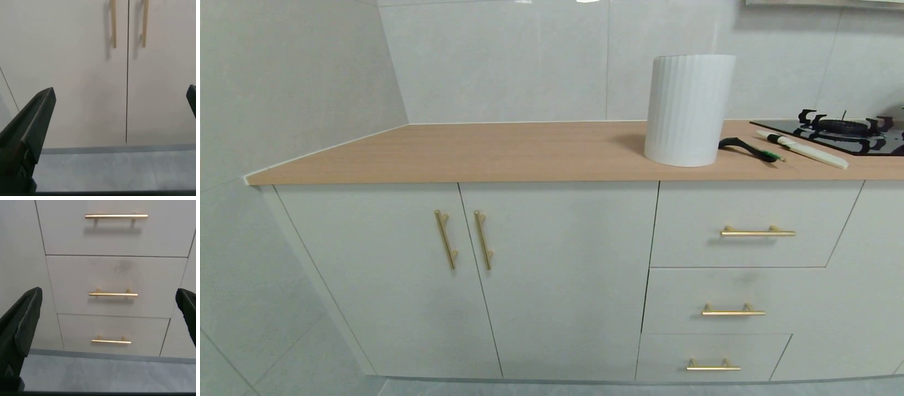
what is distance between the double cabinet doors near (127, 71) and the spot at (80, 100)
Measure in cm. Reply in plain English.
The vector from the double cabinet doors near (127, 71) to the spot at (80, 100) has a length of 19.0 centimeters.
Report the depth value at the spot at (30, 8). Measure in cm. Reply in plain English.
The range from the camera to the spot at (30, 8) is 45.6 centimeters.
Let me know the depth of the double cabinet doors near (127, 71). Measure in cm. Reply in plain English.
Along the camera's viewing axis, the double cabinet doors near (127, 71) are 54.9 centimeters out.
If I'm looking through this camera, how far away is the spot at (85, 25), in cm? Reply in plain English.
The distance between the camera and the spot at (85, 25) comes out to 47.4 centimeters.
Could you figure out which of the spot at (5, 25) and the spot at (80, 100) is farther away? Reply in plain English.
For the spot at (5, 25) versus the spot at (80, 100), the deeper object is the spot at (80, 100).
